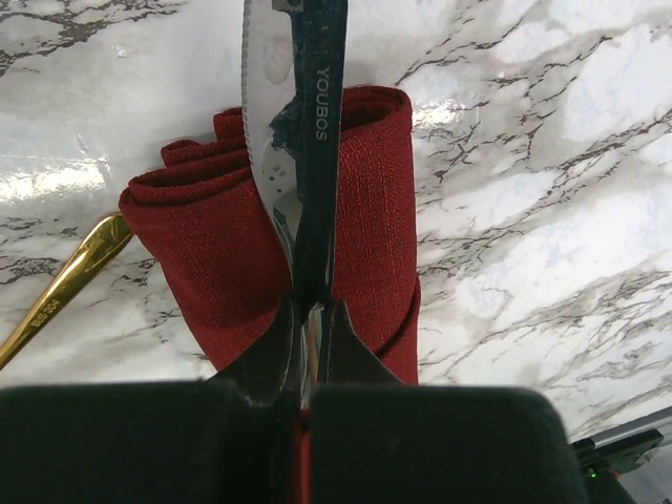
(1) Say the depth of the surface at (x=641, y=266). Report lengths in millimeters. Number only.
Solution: 247
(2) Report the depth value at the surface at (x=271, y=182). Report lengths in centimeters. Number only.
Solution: 11.5
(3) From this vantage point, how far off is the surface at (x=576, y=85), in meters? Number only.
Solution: 0.159
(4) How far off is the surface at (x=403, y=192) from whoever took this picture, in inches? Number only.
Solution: 5.4
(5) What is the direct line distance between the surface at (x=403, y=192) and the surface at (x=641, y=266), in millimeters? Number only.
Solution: 198
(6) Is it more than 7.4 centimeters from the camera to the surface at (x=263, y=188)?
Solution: Yes.
